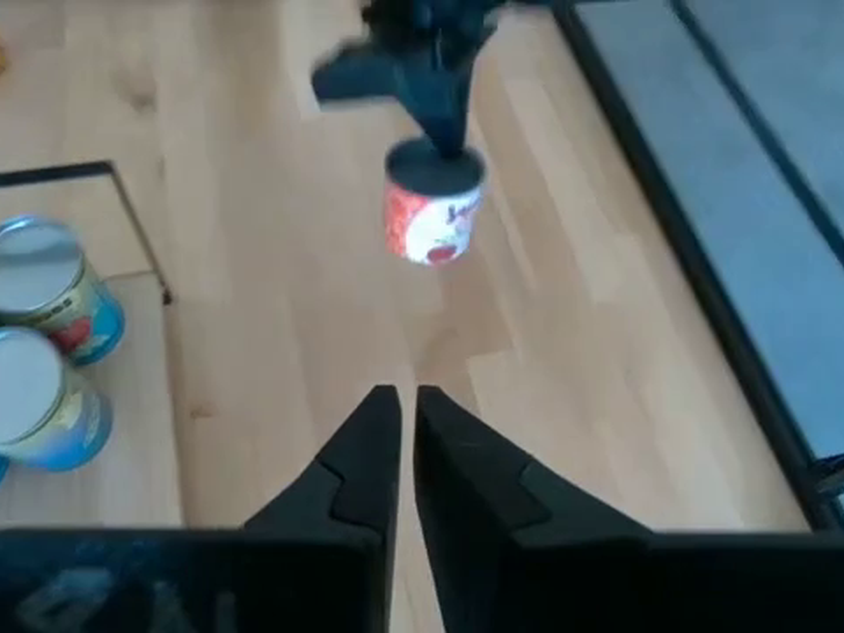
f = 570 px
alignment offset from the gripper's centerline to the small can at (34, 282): Left: 8.3 inches / down: 1.8 inches.
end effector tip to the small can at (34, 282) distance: 12.6 inches.
